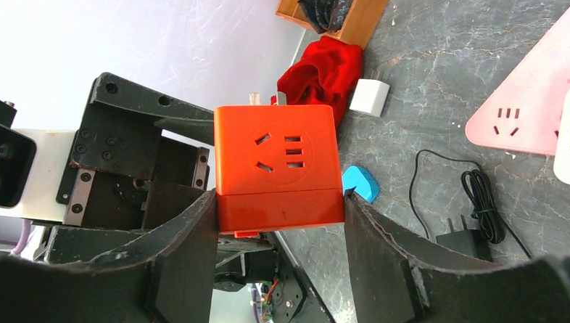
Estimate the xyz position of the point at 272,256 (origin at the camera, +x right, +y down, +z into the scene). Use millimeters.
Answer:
(-21, 161, 533)

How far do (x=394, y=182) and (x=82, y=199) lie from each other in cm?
31.3

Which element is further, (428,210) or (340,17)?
(340,17)

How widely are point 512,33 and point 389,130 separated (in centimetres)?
15.4

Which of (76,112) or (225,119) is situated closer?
(225,119)

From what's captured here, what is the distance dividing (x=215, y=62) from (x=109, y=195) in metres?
0.520

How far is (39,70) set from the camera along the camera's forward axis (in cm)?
54.8

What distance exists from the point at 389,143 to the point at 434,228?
117mm

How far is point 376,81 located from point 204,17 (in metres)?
0.391

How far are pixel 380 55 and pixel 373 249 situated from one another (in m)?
0.391

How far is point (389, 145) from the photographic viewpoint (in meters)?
0.389

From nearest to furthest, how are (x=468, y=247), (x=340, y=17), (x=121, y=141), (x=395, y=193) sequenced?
(x=121, y=141), (x=468, y=247), (x=395, y=193), (x=340, y=17)

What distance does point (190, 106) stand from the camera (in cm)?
20.9

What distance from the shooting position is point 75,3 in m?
0.524

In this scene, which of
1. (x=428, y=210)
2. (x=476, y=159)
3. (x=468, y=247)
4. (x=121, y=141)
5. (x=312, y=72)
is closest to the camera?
(x=121, y=141)

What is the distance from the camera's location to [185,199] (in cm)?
22.1

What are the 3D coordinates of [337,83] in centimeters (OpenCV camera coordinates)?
(7.3, -10.7, 43.3)

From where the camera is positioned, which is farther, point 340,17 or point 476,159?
point 340,17

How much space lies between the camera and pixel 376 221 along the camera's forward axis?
0.103 m

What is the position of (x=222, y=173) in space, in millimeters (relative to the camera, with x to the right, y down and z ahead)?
(-27, 5, 140)

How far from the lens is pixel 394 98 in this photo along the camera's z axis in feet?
1.299

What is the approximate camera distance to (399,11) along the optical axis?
0.414 meters

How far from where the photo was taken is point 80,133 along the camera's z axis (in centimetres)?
18.7
